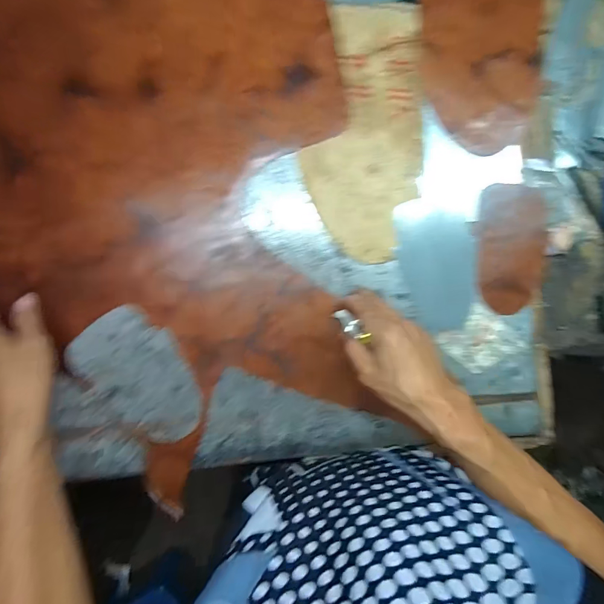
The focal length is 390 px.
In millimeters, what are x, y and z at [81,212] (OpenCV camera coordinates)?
(-252, -105, 463)

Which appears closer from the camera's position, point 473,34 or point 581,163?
point 473,34

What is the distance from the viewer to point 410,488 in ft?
1.103

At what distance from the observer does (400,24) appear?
45.4cm

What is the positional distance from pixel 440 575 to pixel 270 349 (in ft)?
0.927

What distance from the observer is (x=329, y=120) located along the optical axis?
18.06 inches

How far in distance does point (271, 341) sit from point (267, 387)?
0.056 meters

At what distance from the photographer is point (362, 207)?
1.515 feet

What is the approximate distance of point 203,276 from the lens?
18.24 inches

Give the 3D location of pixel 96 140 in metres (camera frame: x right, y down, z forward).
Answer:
(-0.234, -0.189, 0.456)

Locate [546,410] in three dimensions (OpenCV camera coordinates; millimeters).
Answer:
(315, 138, 478)

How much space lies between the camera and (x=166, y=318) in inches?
18.45

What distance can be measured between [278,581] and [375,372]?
175 mm

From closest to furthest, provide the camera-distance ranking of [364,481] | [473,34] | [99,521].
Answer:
[364,481] → [473,34] → [99,521]

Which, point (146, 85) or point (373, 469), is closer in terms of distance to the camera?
point (373, 469)

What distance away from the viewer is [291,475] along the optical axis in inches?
15.91

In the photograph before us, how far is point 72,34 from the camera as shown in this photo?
448mm

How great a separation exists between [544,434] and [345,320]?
1.063 feet

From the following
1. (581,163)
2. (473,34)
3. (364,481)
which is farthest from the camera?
(581,163)

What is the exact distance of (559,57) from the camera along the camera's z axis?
0.478 meters

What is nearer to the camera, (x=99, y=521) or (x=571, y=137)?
(x=571, y=137)

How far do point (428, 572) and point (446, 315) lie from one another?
0.291m

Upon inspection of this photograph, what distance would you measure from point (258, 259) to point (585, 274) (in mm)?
444
